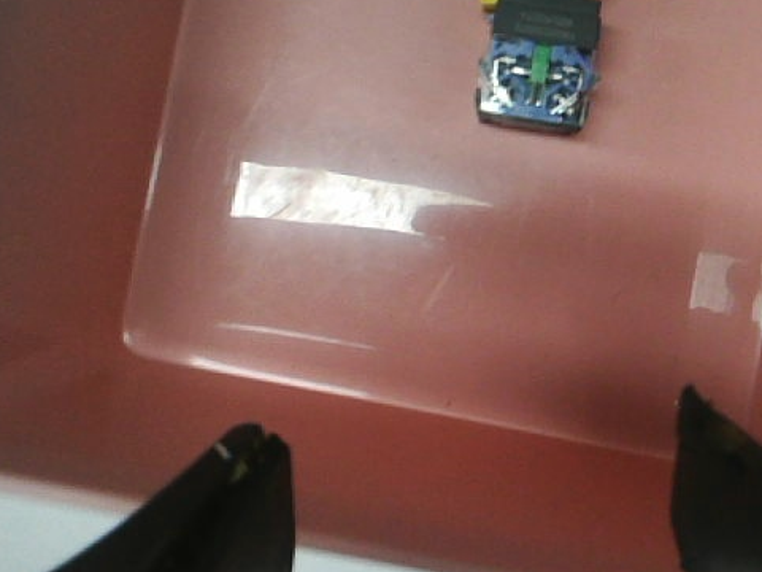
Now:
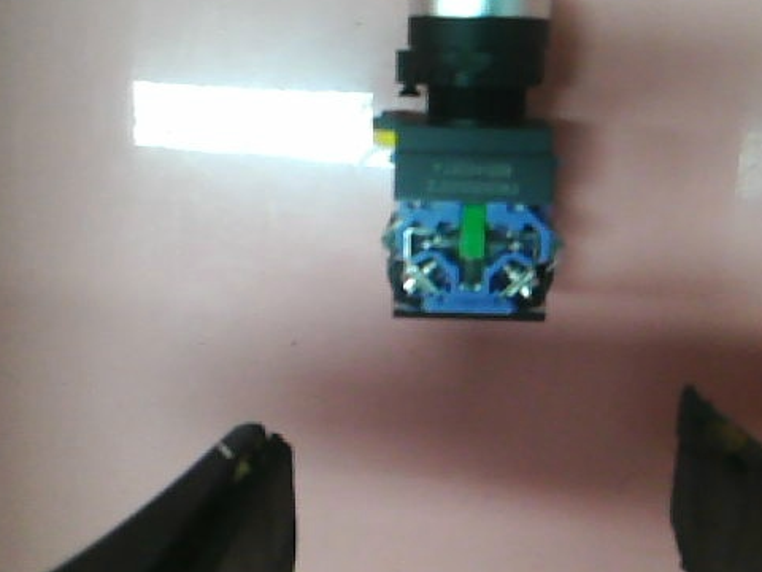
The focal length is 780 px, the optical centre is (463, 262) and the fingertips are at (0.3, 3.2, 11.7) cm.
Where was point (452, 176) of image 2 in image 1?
[532, 22]
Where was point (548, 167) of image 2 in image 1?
[596, 25]
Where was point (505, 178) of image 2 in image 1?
[567, 28]
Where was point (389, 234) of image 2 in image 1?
[484, 61]
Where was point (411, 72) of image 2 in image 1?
out of view
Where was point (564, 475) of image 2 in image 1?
[575, 294]
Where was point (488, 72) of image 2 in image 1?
out of view
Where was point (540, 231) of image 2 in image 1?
[585, 69]
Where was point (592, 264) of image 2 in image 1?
[613, 128]
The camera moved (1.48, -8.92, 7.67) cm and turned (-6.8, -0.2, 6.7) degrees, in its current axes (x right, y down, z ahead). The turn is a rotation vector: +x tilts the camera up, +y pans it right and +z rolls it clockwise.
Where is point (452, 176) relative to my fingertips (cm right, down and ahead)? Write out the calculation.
Match in image 1: (532, 22)
Lens distortion: small
Without the rotation = (532, 22) rotated by (6.8, 0.2, -6.7) degrees = (503, -91)
Shift in y = -91 - 176 = -267 px
Pixels from centre = -91 - 262 = -353 px
Depth = (focal length * move down - pixels from centre * move ahead) / shift = (780 * (-8.92) - (-353) * 7.67) / (-267) = (-6957.6 - (-2707.51)) / (-267) = -4250.09 / (-267) = 15.9 cm
Right of the camera = (x - centre x) * depth / focal length = (452 - 463) * 15.9 / 780 = -0.2 cm
Down from the camera = (y - centre y) * depth / focal length = (176 - 262) * 15.9 / 780 = -1.8 cm
From the fingertips = (right, down, depth) - fingertips = (-0.2, -1.8, 15.9) - (0.3, 3.2, 11.7) = (-0.5, -5.0, 4.2) cm
Between the fingers? no
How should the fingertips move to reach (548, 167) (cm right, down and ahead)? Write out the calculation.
Match in image 1: (596, 25)
Lens distortion: small
Without the rotation = (596, 25) rotated by (6.8, 0.2, -6.7) degrees = (570, -95)
Shift in y = -95 - 167 = -262 px
Pixels from centre = -95 - 262 = -357 px
Depth = (focal length * move down - pixels from centre * move ahead) / shift = (780 * (-8.92) - (-357) * 7.67) / (-262) = (-6957.6 - (-2738.19)) / (-262) = -4219.41 / (-262) = 16.1 cm
Right of the camera = (x - centre x) * depth / focal length = (548 - 463) * 16.1 / 780 = 1.8 cm
Down from the camera = (y - centre y) * depth / focal length = (167 - 262) * 16.1 / 780 = -2.0 cm
From the fingertips = (right, down, depth) - fingertips = (1.8, -2.0, 16.1) - (0.3, 3.2, 11.7) = (1.5, -5.2, 4.4) cm
Between the fingers? no
